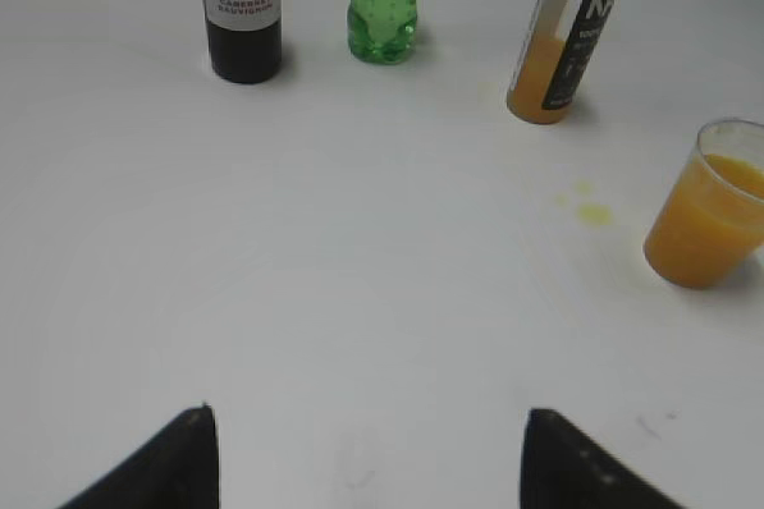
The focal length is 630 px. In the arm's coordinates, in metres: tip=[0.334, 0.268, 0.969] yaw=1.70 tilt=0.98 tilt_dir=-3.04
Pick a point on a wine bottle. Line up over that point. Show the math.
Wine bottle: at (242, 26)
Going straight down, the gripper lands: below the picture
Offset right in the picture ≈ -0.084 m
Offset up in the picture ≈ 0.385 m
Picture right, in the arm's axes = (cos(yaw), sin(yaw)) = (cos(1.70), sin(1.70)) = (-0.129, 0.992)
Picture up, in the arm's axes = (-sin(yaw), cos(yaw)) = (-0.992, -0.129)
Move = offset right × picture right + offset up × picture up = -0.084 × (-0.129, 0.992) + 0.385 × (-0.992, -0.129) = (-0.371, -0.133) m
Goal = tip + move = (0.334, 0.268) + (-0.371, -0.133) = (-0.037, 0.135) m
Length of the move = √((-0.371)² + (-0.133)²) = 0.394 m
Lined up before moving (within 0.02 m)? 0.394 ≥ 0.02, so no
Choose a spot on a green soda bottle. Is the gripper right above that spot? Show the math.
Green soda bottle: at (382, 24)
Going straight down, the gripper lands: below the picture
Offset right in the picture ≈ 0.021 m
Offset up in the picture ≈ 0.417 m
Picture right, in the arm's axes = (cos(yaw), sin(yaw)) = (cos(1.70), sin(1.70)) = (-0.129, 0.992)
Picture up, in the arm's axes = (-sin(yaw), cos(yaw)) = (-0.992, -0.129)
Move = offset right × picture right + offset up × picture up = 0.021 × (-0.129, 0.992) + 0.417 × (-0.992, -0.129) = (-0.416, -0.033) m
Goal = tip + move = (0.334, 0.268) + (-0.416, -0.033) = (-0.082, 0.235) m
Length of the move = √((-0.416)² + (-0.033)²) = 0.417 m
Lined up (within 0.02 m)? 0.417 ≥ 0.02, so no
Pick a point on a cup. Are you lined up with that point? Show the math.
Cup: at (708, 227)
Going straight down, the gripper lands: below the picture
Offset right in the picture ≈ 0.202 m
Offset up in the picture ≈ 0.198 m
Picture right, in the arm's axes = (cos(yaw), sin(yaw)) = (cos(1.70), sin(1.70)) = (-0.129, 0.992)
Picture up, in the arm's axes = (-sin(yaw), cos(yaw)) = (-0.992, -0.129)
Move = offset right × picture right + offset up × picture up = 0.202 × (-0.129, 0.992) + 0.198 × (-0.992, -0.129) = (-0.222, 0.175) m
Goal = tip + move = (0.334, 0.268) + (-0.222, 0.175) = (0.112, 0.443) m
Length of the move = √((-0.222)² + 0.175²) = 0.283 m
Lined up (within 0.02 m)? 0.283 ≥ 0.02, so no
